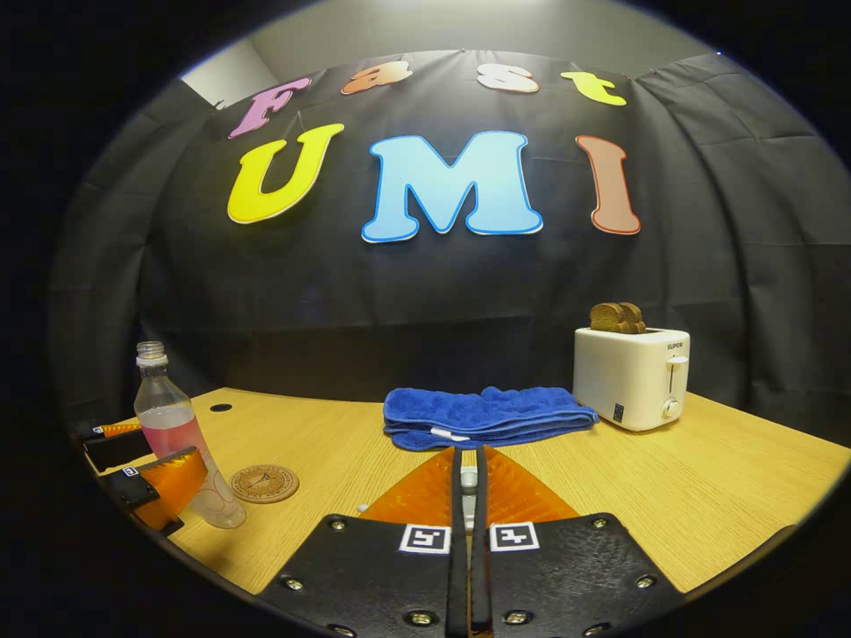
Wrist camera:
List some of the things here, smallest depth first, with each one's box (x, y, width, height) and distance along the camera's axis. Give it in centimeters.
1. round wooden coaster: [230, 464, 69, 39]; 21.5 cm
2. white toaster: [573, 328, 117, 103]; 34.1 cm
3. blue towel: [384, 386, 213, 65]; 40.0 cm
4. colorful letter cutout: [228, 123, 117, 101]; 47.3 cm
5. colorful letter cutout: [362, 131, 181, 112]; 55.2 cm
6. colorful letter cutout: [575, 136, 66, 99]; 57.8 cm

